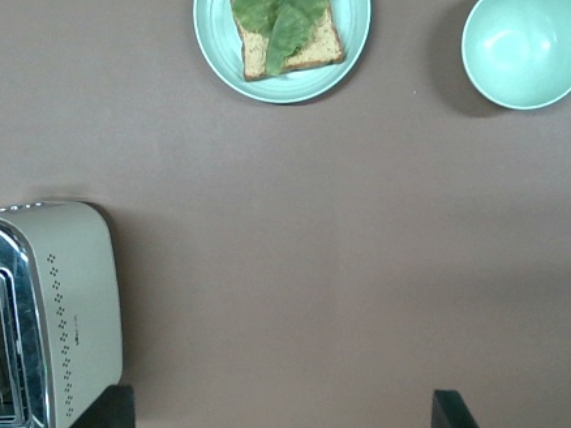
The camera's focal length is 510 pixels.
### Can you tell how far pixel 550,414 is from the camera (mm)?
Approximately 604 millimetres.

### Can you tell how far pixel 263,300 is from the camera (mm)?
Approximately 631 millimetres.

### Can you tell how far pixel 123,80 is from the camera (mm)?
Approximately 619 millimetres.

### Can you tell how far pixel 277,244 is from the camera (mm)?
Approximately 621 millimetres.

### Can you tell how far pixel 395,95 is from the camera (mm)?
Approximately 585 millimetres.

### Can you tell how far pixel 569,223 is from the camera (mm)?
Approximately 577 millimetres.

